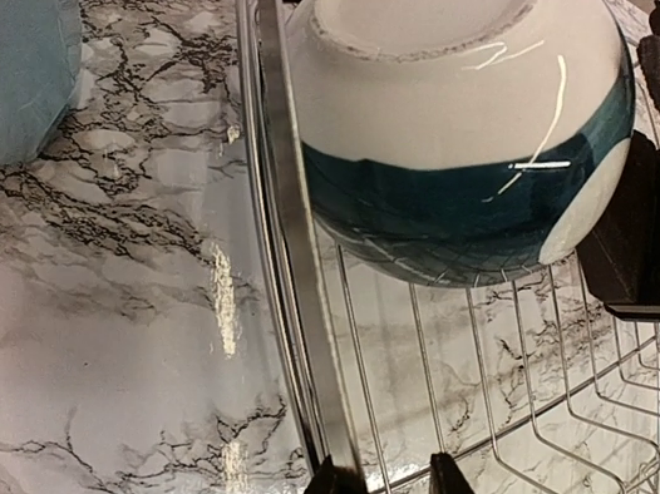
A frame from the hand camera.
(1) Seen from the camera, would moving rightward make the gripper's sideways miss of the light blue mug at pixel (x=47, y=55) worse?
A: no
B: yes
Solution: B: yes
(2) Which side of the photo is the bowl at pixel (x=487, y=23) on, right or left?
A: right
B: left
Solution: A: right
